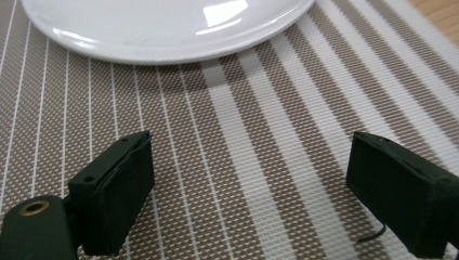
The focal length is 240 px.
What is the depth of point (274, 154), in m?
0.110
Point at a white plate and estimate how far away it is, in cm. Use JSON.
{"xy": [164, 26], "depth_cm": 14.9}
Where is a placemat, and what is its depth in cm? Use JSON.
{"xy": [260, 124], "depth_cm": 11.7}
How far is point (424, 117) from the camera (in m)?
0.117
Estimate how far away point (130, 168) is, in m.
0.073
